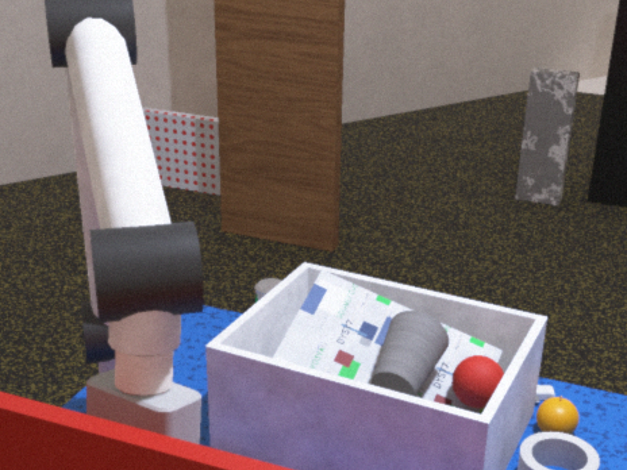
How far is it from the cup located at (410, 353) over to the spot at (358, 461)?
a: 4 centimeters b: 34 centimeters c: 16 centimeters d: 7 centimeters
c: 16 centimeters
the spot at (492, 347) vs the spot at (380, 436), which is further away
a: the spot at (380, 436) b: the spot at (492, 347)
b: the spot at (492, 347)
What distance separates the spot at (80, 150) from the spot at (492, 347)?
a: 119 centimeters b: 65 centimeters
b: 65 centimeters
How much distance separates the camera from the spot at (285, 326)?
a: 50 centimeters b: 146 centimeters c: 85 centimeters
b: 146 centimeters
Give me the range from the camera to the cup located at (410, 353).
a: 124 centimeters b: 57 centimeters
a: 124 centimeters
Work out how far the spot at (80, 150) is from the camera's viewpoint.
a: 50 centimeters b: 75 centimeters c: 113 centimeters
c: 113 centimeters
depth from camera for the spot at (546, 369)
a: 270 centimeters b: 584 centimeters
a: 270 centimeters
